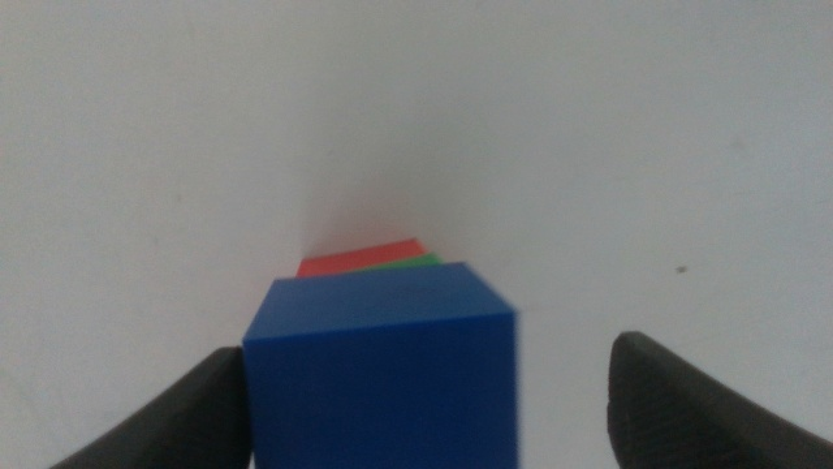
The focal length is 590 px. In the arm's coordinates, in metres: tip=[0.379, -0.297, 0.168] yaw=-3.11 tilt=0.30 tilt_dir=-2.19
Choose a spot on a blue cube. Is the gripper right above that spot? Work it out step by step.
Blue cube: at (384, 371)
Where the gripper would land: (429, 377)
Offset right in the image ≈ -0.010 m
Offset up in the image ≈ 0.002 m
Image right, in the arm's axes = (cos(yaw), sin(yaw)) = (cos(-3.11), sin(-3.11)) = (-1.000, -0.032)
Image up, in the arm's axes = (-sin(yaw), cos(yaw)) = (0.032, -1.000)
Move = offset right × image right + offset up × image up = -0.010 × (-1.000, -0.032) + 0.002 × (0.032, -1.000) = (0.010, -0.002) m
New position = tip + move = (0.379, -0.297) + (0.010, -0.002) = (0.389, -0.299) m
Distance to move = √(0.010² + (-0.002)²) = 0.010 m
Lined up (within 0.02 m)? 0.010 < 0.02, so yes
